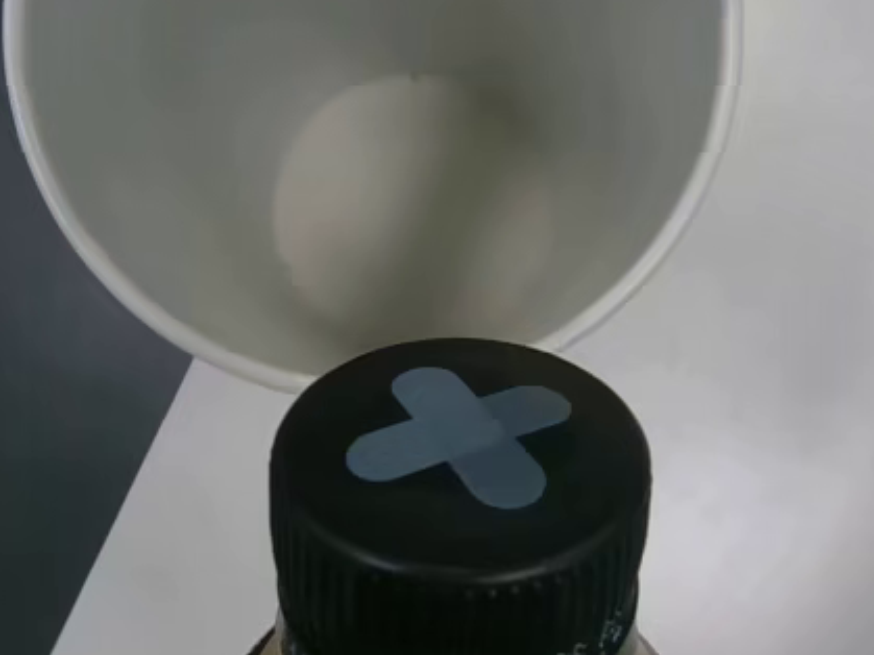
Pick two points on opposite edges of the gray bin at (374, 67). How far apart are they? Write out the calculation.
Physical size: about 20.3 cm
Opposite edges: (7, 73), (737, 73)
Apparent size = 737 - 7 = 730 px
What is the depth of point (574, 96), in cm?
36.7
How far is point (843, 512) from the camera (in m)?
0.460
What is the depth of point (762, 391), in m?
0.458
